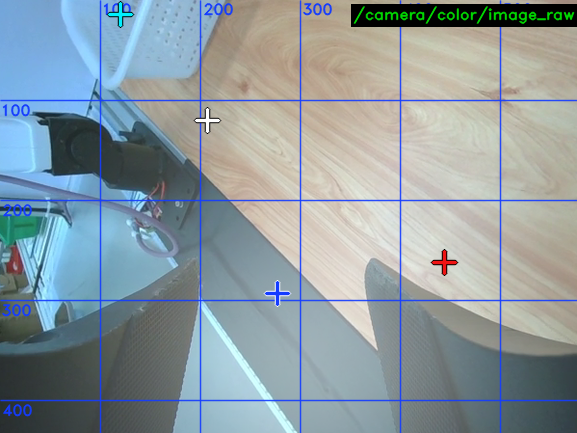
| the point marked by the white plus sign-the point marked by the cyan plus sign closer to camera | the point marked by the white plus sign |
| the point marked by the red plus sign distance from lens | 0.262 metres |
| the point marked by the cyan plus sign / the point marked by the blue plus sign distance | 0.478 metres |
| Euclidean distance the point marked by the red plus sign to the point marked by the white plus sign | 0.323 metres |
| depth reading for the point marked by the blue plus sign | 0.364 metres |
